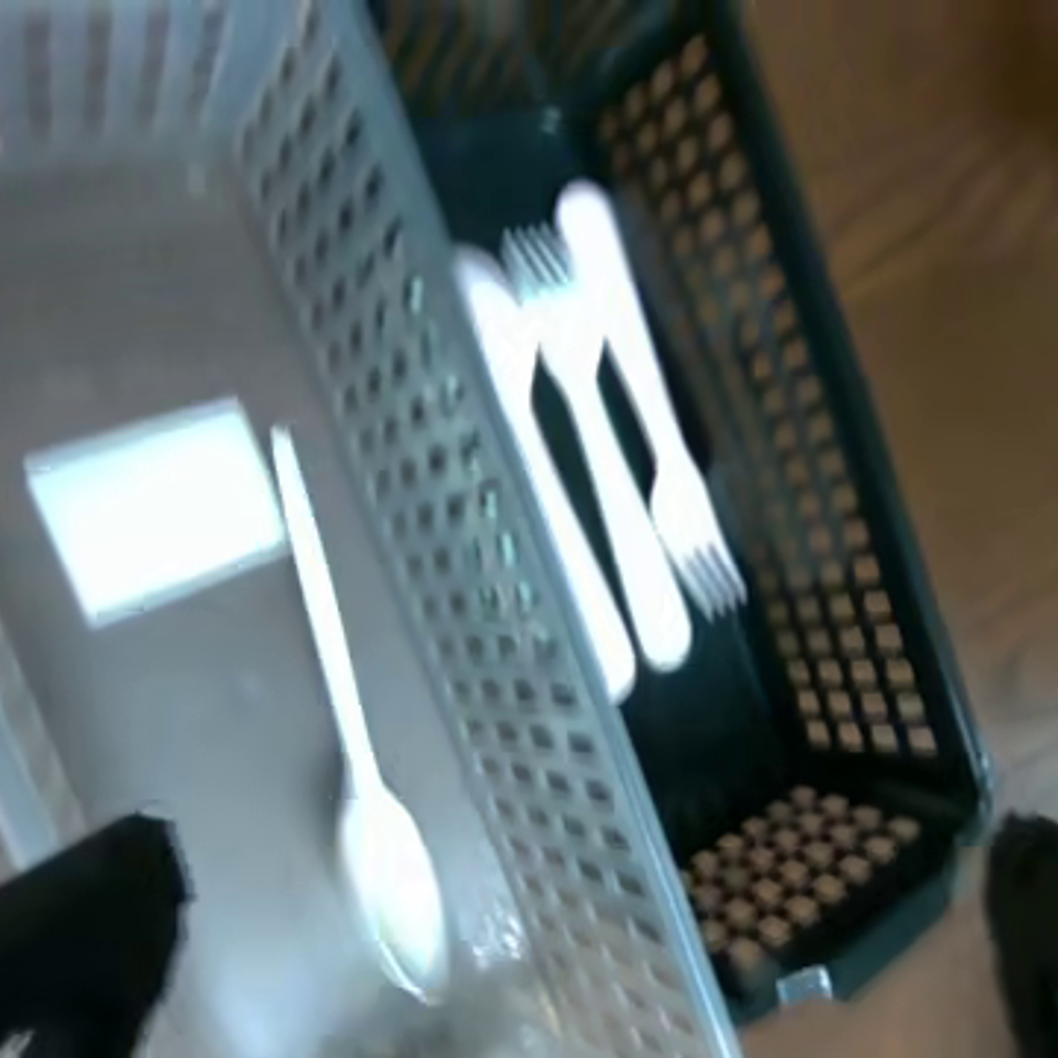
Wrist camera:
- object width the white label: 2 inches.
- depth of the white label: 11 inches.
